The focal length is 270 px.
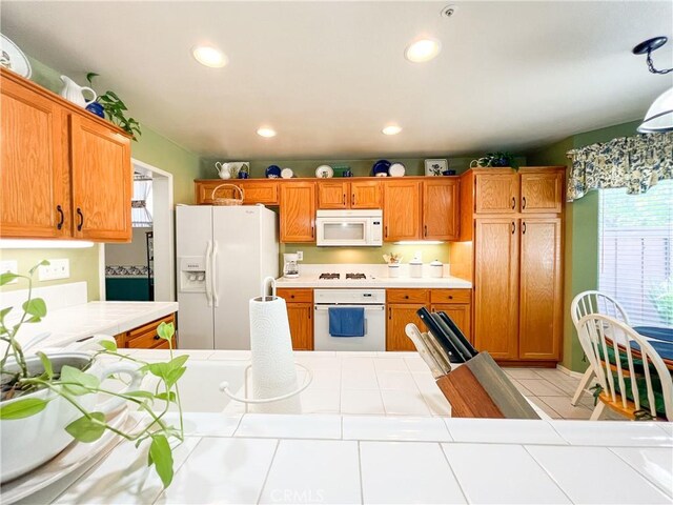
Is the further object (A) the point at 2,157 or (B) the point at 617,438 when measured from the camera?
(A) the point at 2,157

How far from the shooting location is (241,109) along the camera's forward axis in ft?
7.01

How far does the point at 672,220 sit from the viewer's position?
7.38ft

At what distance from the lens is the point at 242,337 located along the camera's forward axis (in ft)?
8.71

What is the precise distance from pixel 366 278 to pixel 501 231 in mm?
1495

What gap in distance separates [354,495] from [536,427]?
0.40 m

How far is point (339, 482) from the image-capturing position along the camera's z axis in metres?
0.41

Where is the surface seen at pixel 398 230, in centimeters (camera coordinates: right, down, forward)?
(72, -25, 317)

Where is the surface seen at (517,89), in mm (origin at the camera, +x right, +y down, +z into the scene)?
(1270, -1137, 1894)

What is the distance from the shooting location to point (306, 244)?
3.52 m

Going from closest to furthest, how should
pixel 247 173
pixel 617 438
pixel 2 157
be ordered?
pixel 617 438, pixel 2 157, pixel 247 173

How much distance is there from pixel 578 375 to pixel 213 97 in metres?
4.08

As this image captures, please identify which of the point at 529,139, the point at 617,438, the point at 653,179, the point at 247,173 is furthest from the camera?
the point at 247,173

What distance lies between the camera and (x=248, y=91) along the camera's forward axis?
1879 mm

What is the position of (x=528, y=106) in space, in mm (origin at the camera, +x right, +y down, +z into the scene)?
(1509, -1145, 2127)

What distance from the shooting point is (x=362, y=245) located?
324 cm

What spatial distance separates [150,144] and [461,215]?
3.26 m

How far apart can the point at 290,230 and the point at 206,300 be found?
118 cm

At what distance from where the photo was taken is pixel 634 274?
7.96 feet

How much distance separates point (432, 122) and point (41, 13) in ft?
8.16

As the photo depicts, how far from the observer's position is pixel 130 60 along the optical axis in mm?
1569

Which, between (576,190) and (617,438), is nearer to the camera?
(617,438)

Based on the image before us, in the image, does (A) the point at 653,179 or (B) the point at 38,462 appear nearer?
(B) the point at 38,462
